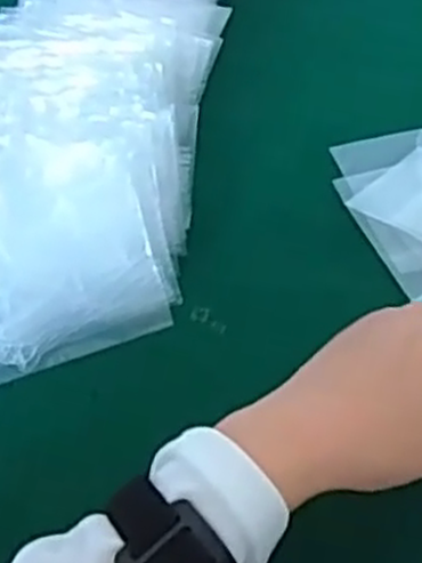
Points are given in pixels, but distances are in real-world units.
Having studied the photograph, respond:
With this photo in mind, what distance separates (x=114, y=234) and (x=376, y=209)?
0.16 metres

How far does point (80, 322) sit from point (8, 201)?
2.92 inches

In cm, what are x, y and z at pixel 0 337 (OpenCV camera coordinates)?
(-10.8, 2.8, 47.3)

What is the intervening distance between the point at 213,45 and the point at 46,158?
0.621 feet

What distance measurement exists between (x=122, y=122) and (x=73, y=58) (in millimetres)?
74

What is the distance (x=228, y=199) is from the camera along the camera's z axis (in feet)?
1.85

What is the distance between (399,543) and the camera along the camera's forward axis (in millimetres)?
485

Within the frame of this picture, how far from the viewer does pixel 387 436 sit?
1.196 feet

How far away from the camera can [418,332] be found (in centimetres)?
36.4

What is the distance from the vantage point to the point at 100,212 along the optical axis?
0.47 meters

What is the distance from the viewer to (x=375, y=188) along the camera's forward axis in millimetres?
544

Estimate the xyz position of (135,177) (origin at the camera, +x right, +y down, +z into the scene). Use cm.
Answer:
(-4.0, -5.6, 47.9)

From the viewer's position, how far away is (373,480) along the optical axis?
0.37 metres

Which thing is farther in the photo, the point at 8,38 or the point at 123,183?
the point at 8,38

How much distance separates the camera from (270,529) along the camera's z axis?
363 millimetres

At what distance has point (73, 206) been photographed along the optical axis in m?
0.47

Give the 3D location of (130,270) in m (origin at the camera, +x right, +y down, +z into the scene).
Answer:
(-0.043, -0.007, 0.485)

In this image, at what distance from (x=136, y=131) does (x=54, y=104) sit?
0.186ft

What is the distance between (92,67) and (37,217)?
0.390ft
